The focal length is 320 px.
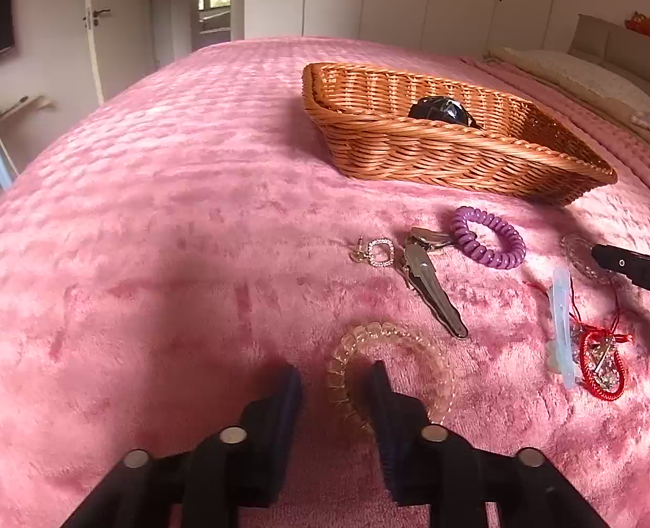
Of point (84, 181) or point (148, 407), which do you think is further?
point (84, 181)

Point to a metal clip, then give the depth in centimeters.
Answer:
(431, 283), 15.6 centimeters

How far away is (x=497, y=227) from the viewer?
20.0 cm

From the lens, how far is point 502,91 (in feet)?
2.319

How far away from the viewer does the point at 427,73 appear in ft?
2.166

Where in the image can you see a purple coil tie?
(489,236)

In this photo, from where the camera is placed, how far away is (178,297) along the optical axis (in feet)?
0.480

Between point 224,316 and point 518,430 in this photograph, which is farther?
point 224,316

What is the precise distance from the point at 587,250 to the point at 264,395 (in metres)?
0.267

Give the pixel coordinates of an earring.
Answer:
(378, 252)

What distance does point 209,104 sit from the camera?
0.368m

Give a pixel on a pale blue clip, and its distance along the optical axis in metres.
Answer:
(562,325), 0.139 metres

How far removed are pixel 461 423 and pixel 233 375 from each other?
94 millimetres

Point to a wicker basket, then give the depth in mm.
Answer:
(447, 157), 214 mm

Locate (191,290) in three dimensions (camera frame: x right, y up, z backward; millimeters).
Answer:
(-66, -12, -150)

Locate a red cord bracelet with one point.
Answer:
[599,357]

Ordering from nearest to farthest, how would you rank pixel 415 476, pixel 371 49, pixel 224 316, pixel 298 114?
1. pixel 415 476
2. pixel 224 316
3. pixel 298 114
4. pixel 371 49

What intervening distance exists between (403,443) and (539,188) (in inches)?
10.46

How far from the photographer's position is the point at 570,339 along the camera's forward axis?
0.139 m

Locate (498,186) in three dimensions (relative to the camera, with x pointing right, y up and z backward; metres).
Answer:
(0.146, 0.069, -0.243)

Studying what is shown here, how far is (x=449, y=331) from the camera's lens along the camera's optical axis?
14.0cm

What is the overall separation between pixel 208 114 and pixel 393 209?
0.869 ft

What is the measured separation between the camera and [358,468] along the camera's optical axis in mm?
96
